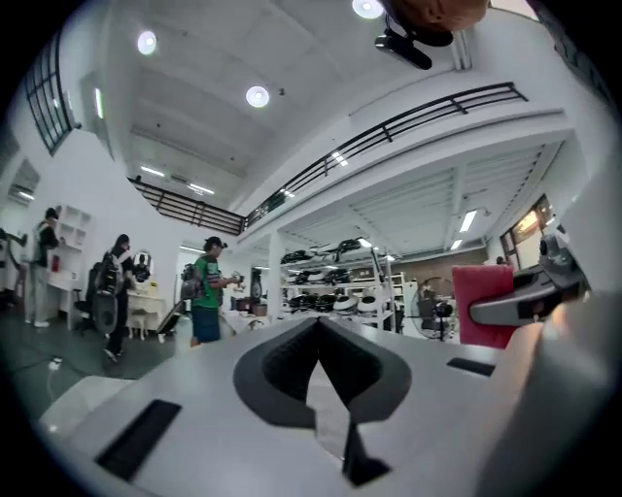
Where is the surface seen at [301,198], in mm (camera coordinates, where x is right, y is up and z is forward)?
(-223, 855, 2484)

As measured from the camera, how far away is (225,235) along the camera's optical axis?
433.9 cm

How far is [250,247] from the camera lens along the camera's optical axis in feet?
13.618

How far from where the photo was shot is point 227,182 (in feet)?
18.314

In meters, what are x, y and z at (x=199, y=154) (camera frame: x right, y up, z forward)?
(-4.196, 3.388, 3.997)

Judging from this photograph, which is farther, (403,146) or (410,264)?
(410,264)

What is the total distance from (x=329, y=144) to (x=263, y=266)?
18.946 ft

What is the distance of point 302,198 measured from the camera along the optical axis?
2468mm

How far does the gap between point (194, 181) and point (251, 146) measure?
3.311m

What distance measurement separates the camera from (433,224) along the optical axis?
309.2 cm

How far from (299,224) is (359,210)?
3.934ft

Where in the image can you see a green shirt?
[206, 292]

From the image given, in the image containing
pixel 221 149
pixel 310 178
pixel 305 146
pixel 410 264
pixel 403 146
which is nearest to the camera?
pixel 403 146

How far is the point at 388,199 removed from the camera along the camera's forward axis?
7.782 ft

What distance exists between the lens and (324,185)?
2.156 meters

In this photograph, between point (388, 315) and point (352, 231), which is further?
point (352, 231)

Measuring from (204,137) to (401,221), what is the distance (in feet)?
21.196

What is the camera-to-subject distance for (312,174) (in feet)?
9.370
